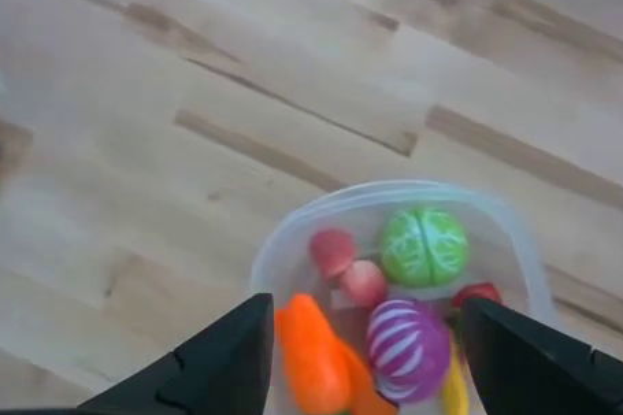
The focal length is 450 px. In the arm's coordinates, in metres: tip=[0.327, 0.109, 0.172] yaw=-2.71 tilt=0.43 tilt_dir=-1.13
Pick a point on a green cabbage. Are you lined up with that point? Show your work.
Green cabbage: pixel (423, 248)
Where the gripper would land: (356, 290)
Error right in the picture ~ 0.037 m
Error up in the picture ~ 0.023 m
Picture right, in the arm's axes = (cos(yaw), sin(yaw)) = (cos(-2.71), sin(-2.71)) = (-0.908, -0.418)
Picture up, in the arm's axes = (-sin(yaw), cos(yaw)) = (0.418, -0.908)
Move = error right * picture right + error up * picture up = 0.037 * (-0.908, -0.418) + 0.023 * (0.418, -0.908) = (-0.024, -0.036) m
Target = tip + move = (0.327, 0.109) + (-0.024, -0.036) = (0.303, 0.073) m
Length of the move = sqrt((-0.024)**2 + (-0.036)**2) = 0.043 m
Lined up (within 0.02 m)? 0.043 >= 0.02, so no
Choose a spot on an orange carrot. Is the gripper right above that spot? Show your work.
Orange carrot: pixel (310, 365)
Where the gripper would land: (356, 290)
Error right in the picture ~ -0.026 m
Error up in the picture ~ -0.041 m
Picture right, in the arm's axes = (cos(yaw), sin(yaw)) = (cos(-2.71), sin(-2.71)) = (-0.908, -0.418)
Picture up, in the arm's axes = (-sin(yaw), cos(yaw)) = (0.418, -0.908)
Move = error right * picture right + error up * picture up = -0.026 * (-0.908, -0.418) + (-0.041) * (0.418, -0.908) = (0.006, 0.048) m
Target = tip + move = (0.327, 0.109) + (0.006, 0.048) = (0.333, 0.157) m
Length of the move = sqrt(0.006**2 + 0.048**2) = 0.048 m
Lined up (within 0.02 m)? 0.048 >= 0.02, so no
